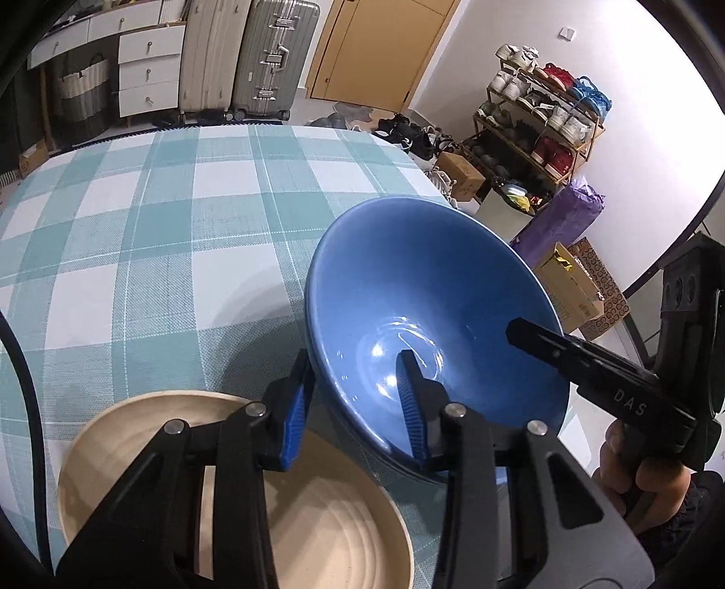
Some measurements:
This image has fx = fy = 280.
Estimate the real-world distance between point (x=572, y=182) and the checked tablecloth at (x=172, y=218). Roughly is fine. Reply in plain English. Measured in 3D, the distance from point (x=572, y=182) to the checked tablecloth at (x=172, y=218) is 178 cm.
How far off is point (x=383, y=231) from point (x=187, y=324)? Roughly is fine. Reply in plain English. Measured point to point, point (x=187, y=324) and point (x=383, y=231) are 17 cm apart.
Measure point (x=276, y=487) to point (x=175, y=85), straight line. Roughly is fine. Reply in plain English. Straight-line distance, point (x=276, y=487) to point (x=175, y=85): 190 cm.
